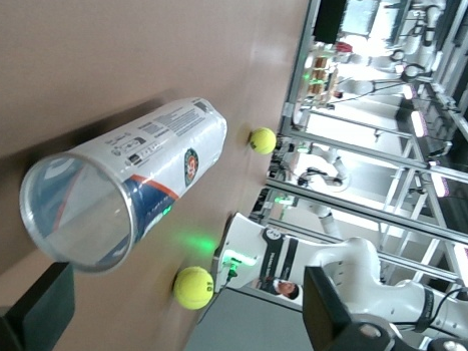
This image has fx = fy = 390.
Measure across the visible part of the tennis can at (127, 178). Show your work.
Physical span ~ 6.8 cm
Edge pixels: (107, 132), (150, 230)
Apparent span = sqrt((150 - 107)**2 + (230 - 132)**2) = 107 px
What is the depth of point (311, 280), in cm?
13.7
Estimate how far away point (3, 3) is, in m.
0.18
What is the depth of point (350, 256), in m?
0.97
